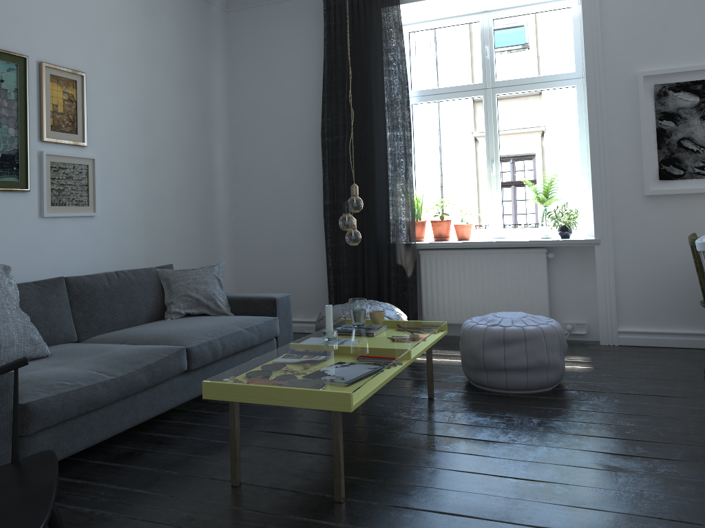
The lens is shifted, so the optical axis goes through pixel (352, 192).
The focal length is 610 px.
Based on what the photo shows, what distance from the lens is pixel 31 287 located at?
3.19 m

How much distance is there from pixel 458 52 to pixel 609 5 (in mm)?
1327

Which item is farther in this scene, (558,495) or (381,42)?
(381,42)

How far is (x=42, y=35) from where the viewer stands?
3778 mm

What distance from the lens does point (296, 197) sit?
5399 mm

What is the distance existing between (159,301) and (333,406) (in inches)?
89.6

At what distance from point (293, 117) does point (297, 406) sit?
363cm

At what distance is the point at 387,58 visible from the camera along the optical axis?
497cm

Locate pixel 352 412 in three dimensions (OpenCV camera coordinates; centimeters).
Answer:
(0, 112, 308)

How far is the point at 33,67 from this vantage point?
12.1ft

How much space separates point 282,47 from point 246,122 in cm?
77

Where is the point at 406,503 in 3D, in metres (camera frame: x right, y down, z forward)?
(0.19, 1.07, 2.08)

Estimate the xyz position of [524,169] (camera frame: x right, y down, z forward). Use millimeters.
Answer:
(1461, -190, 5137)

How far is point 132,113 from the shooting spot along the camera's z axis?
448 cm

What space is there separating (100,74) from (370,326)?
624 cm

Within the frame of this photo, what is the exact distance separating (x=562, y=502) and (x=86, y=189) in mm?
3355

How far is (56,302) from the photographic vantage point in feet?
10.8

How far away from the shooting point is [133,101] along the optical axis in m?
4.50

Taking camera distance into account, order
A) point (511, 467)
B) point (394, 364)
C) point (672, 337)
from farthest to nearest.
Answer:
point (672, 337), point (394, 364), point (511, 467)

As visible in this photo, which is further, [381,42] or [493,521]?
[381,42]

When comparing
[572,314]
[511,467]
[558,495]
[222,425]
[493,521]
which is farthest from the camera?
[572,314]

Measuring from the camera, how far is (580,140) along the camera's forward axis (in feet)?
16.3

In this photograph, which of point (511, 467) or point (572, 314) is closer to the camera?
point (511, 467)
